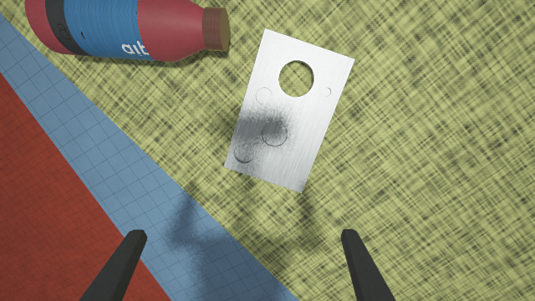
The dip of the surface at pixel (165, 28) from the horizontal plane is 29 deg.
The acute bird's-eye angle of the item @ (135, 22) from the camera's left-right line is 4 deg.
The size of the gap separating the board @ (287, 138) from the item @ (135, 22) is 0.9 in.
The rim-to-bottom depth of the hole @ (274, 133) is 0.2 in.
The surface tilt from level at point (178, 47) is 56 deg.
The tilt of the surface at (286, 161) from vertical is 90 deg.
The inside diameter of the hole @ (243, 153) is 0.7 in.
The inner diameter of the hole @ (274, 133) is 0.9 in.
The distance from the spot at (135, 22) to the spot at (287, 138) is 5.5 in.
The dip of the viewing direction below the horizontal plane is 76 deg.
